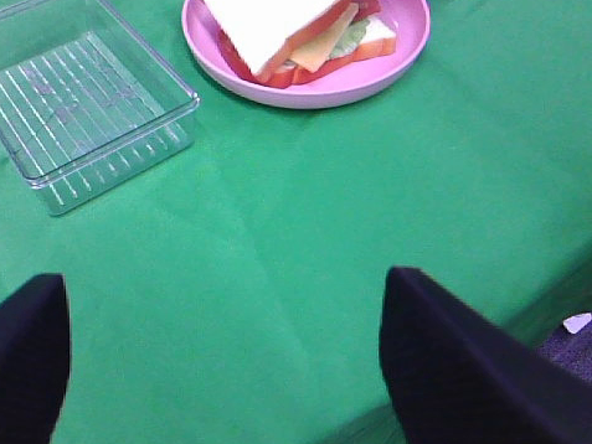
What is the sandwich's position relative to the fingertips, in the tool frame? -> Right: 6.0 centimetres, up: 0.1 centimetres and forward: 36.8 centimetres.
